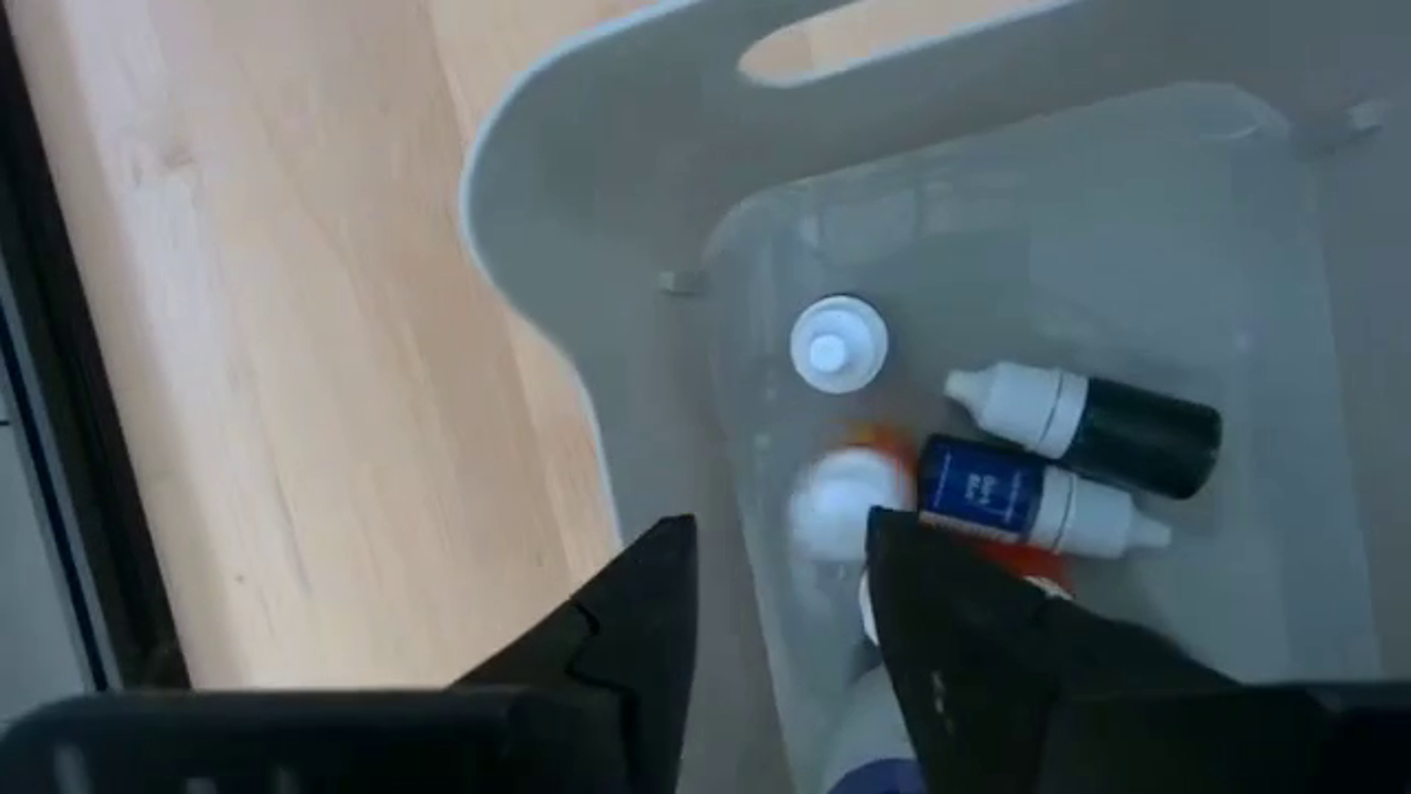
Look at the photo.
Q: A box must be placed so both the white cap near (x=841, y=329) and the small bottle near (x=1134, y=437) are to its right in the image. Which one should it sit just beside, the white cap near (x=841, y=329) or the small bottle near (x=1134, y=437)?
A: the white cap
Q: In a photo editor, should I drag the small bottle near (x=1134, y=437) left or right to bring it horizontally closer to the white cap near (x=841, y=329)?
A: left
